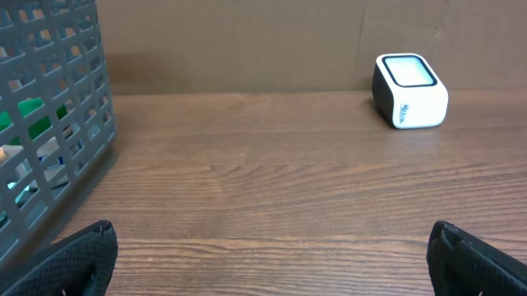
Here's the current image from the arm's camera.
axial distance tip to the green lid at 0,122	142 mm
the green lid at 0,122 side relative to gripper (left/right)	left
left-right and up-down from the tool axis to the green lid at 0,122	213 mm left, then 23 mm down
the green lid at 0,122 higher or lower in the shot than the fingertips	higher
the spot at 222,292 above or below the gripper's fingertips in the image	below
